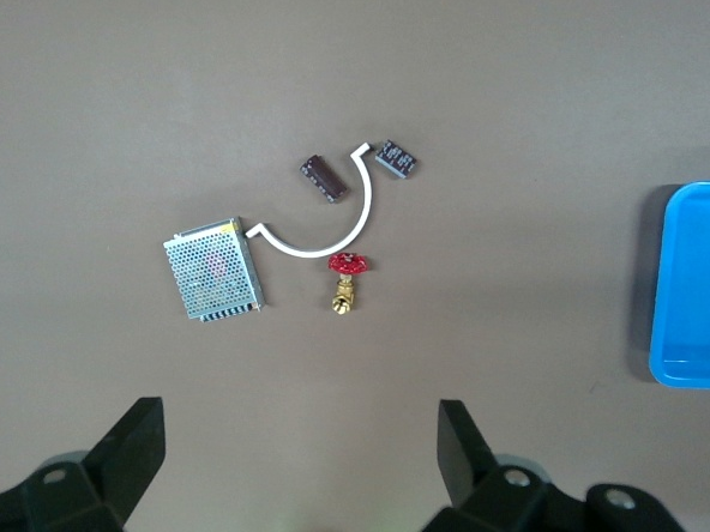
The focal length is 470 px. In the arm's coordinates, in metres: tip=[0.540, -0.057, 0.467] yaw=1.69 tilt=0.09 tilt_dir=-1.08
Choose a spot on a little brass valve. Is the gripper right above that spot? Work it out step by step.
Little brass valve: pixel (346, 263)
Going straight down, the gripper lands at: (351, 255)
Offset right in the image ~ -0.007 m
Offset up in the image ~ -0.008 m
Image right, in the arm's axes = (cos(yaw), sin(yaw)) = (cos(1.69), sin(1.69)) = (-0.119, 0.993)
Image up, in the arm's axes = (-sin(yaw), cos(yaw)) = (-0.993, -0.119)
Move = offset right * image right + offset up * image up = -0.007 * (-0.119, 0.993) + (-0.008) * (-0.993, -0.119) = (0.009, -0.006) m
New position = tip + move = (0.540, -0.057) + (0.009, -0.006) = (0.549, -0.063) m
Distance to move = sqrt(0.009**2 + (-0.006)**2) = 0.011 m
Lined up (within 0.02 m)? 0.011 < 0.02, so yes
